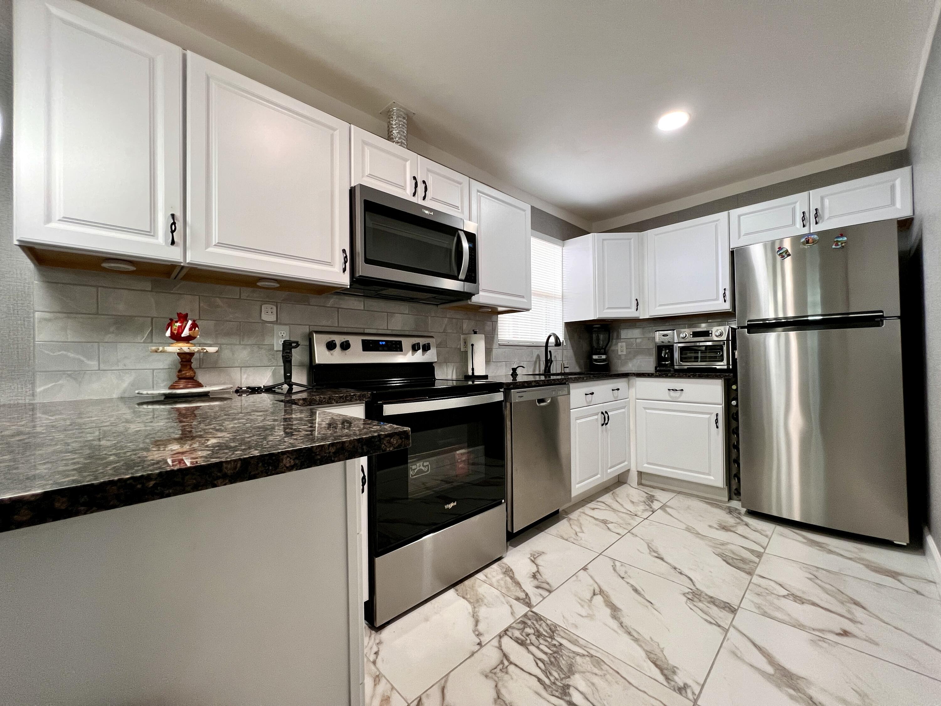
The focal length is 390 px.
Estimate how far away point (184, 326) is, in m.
1.441
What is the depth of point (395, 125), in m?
2.164
